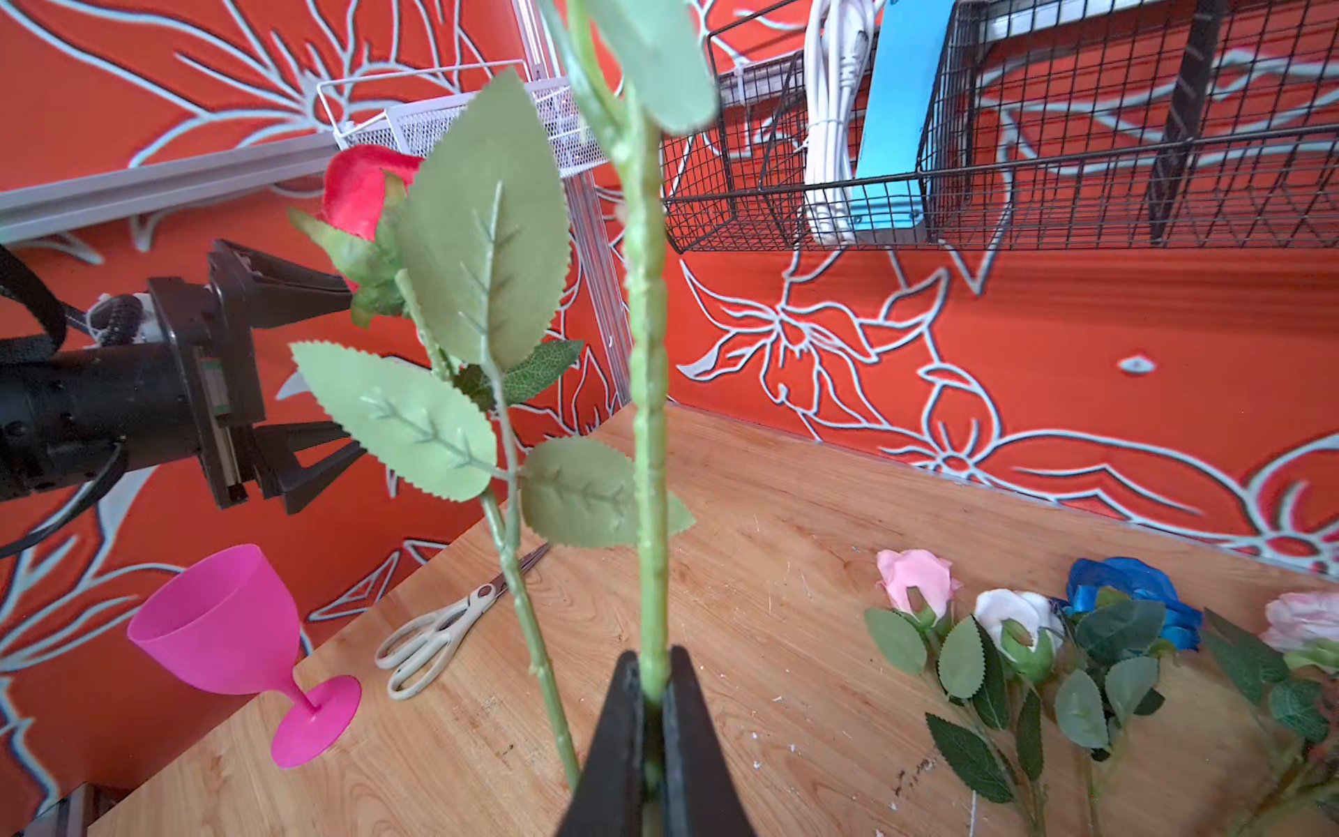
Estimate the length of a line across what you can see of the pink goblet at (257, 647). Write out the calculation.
Physical size ≈ 18.4 cm
Edges: (175, 577), (348, 724)
Size in the image = √((348 − 175)² + (724 − 577)²) = 227 px
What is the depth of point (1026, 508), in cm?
45.4
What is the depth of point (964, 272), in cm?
43.7
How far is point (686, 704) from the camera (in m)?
0.076
